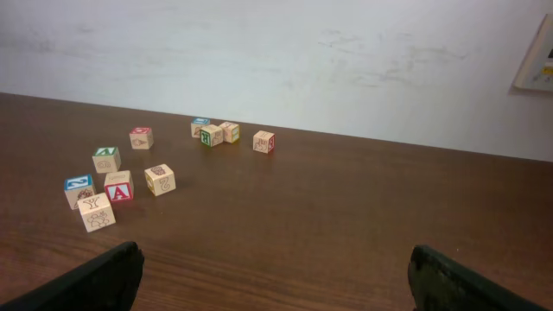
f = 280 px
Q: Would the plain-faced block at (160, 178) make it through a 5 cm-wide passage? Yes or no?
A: Yes.
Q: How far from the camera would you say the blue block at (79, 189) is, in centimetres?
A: 35.0 cm.
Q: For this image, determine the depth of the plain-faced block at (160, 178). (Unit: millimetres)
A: 386 mm.
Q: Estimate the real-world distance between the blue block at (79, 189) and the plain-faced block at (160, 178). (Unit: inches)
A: 3.8 in.
